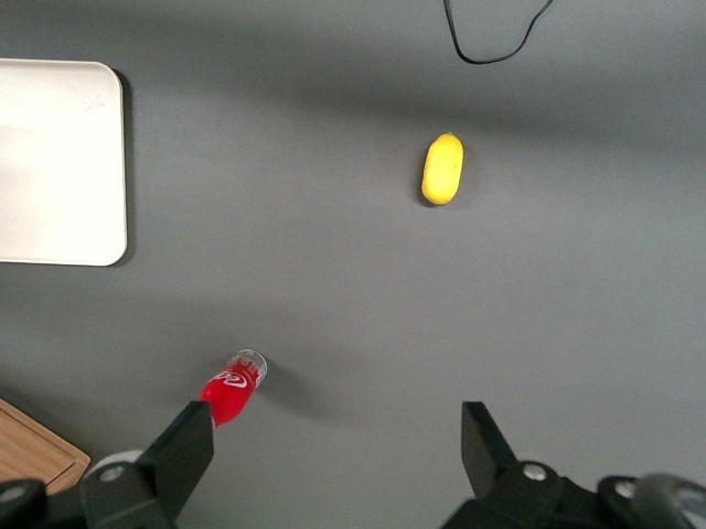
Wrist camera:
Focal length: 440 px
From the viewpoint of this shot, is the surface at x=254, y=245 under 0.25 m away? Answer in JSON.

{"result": false}

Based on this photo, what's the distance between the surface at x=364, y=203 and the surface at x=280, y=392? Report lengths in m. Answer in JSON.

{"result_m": 0.287}

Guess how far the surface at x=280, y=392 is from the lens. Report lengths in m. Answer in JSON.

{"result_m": 0.610}

